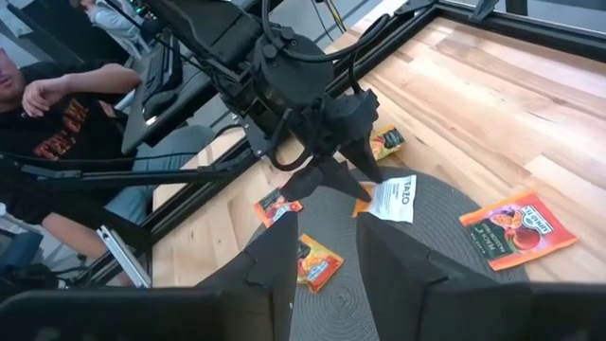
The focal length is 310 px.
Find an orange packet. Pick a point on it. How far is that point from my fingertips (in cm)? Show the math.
Where the fingertips would meet: pixel (329, 224), depth ≈ 10.9 cm
Orange packet: pixel (518, 232), depth ≈ 29.9 cm
Forward = object depth − fingertip depth = 29.9 − 10.9 = 19.0 cm
Right of the fingertips ≈ 20.5 cm
Down from the fingertips ≈ 4.1 cm
Total distance = √(forward² + right² + down²) = √(19.0² + 20.5² + 4.1²) = 28.2 cm
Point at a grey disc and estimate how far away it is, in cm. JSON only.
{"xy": [331, 313], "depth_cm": 35.5}
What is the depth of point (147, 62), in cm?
114.0
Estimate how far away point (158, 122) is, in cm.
86.4
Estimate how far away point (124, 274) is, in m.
0.638
